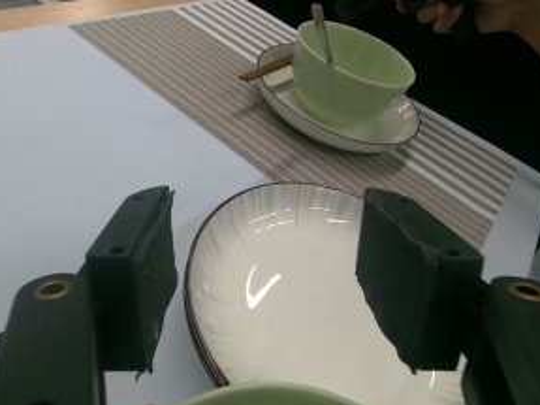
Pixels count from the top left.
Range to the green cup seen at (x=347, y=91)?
I'd estimate 366 mm.

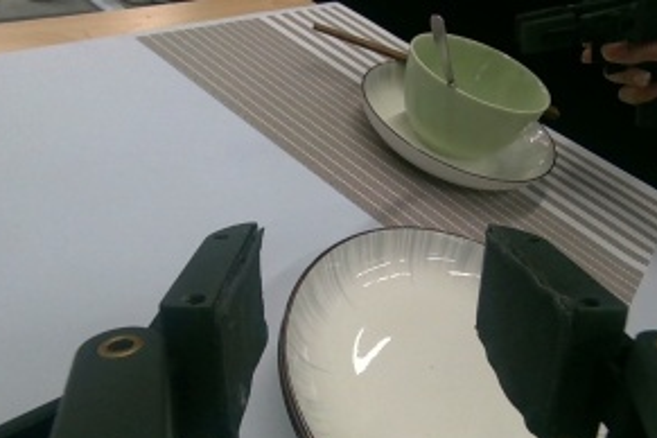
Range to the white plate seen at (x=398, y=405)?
I'd estimate 237 mm.

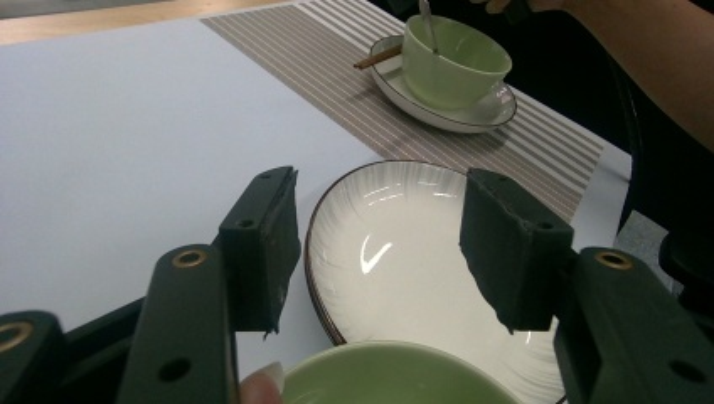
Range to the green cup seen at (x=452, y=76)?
I'd estimate 361 mm.

